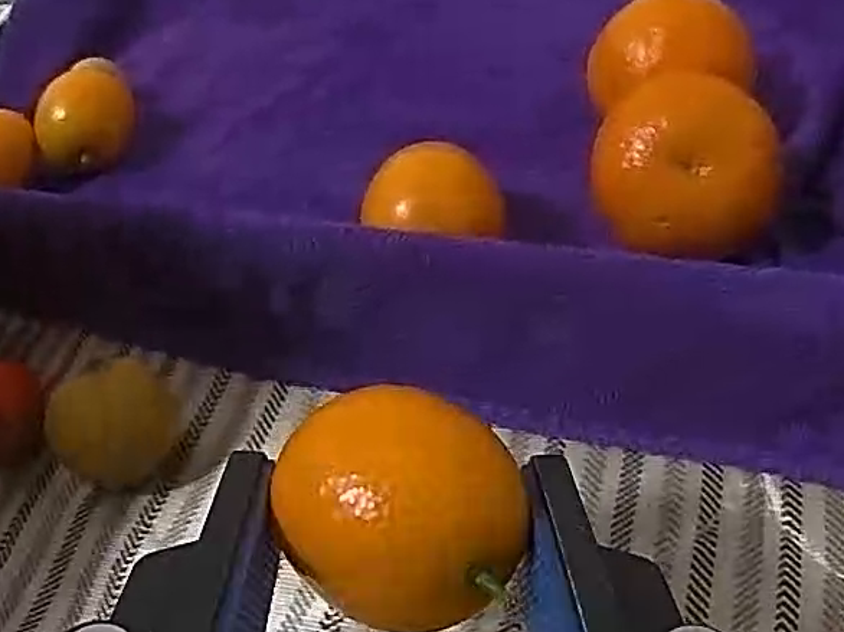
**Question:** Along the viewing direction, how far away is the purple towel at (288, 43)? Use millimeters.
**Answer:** Close to 322 mm.

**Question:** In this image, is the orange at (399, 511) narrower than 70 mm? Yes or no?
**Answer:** yes

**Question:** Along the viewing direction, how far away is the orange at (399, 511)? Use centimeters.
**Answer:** It's roughly 10 cm from the lens.

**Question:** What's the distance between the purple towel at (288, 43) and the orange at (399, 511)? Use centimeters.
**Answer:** That's roughly 25 cm.

